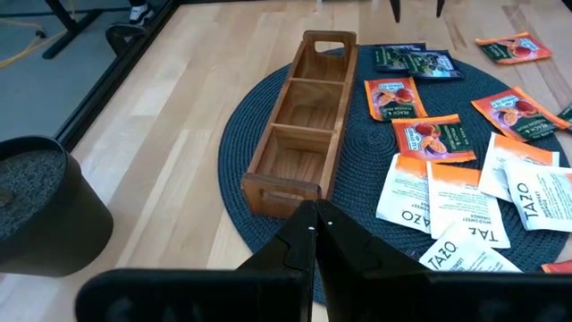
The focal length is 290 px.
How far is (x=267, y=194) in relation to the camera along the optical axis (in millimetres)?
255

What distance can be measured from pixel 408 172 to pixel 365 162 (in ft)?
0.153

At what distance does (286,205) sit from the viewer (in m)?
0.262

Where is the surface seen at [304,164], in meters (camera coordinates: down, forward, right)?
(0.001, 0.314, 0.017)

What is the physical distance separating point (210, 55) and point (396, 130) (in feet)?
1.081

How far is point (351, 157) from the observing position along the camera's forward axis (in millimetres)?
326

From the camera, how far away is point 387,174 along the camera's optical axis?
12.05 inches

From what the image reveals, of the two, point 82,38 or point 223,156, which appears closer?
point 223,156

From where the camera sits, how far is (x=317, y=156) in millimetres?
316

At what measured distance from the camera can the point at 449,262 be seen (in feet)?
0.794

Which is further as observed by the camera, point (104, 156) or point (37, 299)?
point (104, 156)

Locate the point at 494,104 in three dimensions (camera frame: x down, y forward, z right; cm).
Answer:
(-7.1, 34.4, 24.8)

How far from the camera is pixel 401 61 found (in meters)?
0.410

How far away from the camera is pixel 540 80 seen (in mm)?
364

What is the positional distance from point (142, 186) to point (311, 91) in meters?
0.224

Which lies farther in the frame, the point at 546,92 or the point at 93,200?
the point at 546,92

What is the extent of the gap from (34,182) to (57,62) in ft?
8.023
